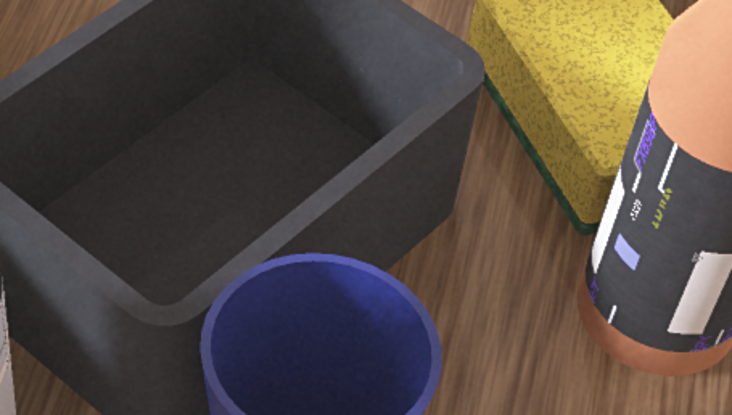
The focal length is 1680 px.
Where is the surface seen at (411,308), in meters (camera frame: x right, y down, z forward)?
(0.014, 0.030, 0.510)

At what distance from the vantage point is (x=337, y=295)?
0.53 m

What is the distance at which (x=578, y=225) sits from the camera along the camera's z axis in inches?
25.54

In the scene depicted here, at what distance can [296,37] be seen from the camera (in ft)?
2.17

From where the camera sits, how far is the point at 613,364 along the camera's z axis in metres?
0.61

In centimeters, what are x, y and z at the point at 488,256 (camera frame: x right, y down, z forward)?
(4.6, 1.9, 64.0)

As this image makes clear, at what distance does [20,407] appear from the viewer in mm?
573

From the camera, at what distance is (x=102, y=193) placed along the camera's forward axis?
635mm

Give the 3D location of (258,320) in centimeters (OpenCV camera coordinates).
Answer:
(-3.4, 3.5, 52.4)

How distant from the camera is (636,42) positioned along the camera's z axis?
2.194 ft

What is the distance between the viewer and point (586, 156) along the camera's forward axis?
62.9 centimetres

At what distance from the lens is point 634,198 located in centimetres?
56.5
